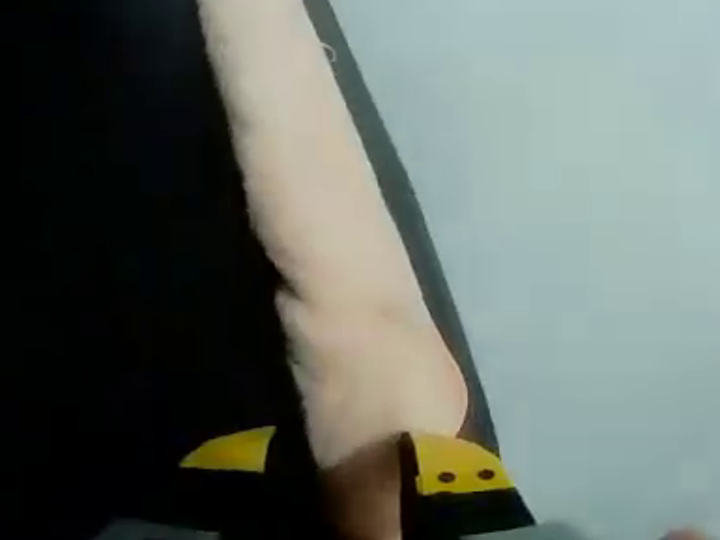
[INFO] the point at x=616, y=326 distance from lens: 393 mm
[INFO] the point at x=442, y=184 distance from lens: 478 mm
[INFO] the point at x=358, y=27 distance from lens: 519 mm
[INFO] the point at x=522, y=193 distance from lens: 438 mm
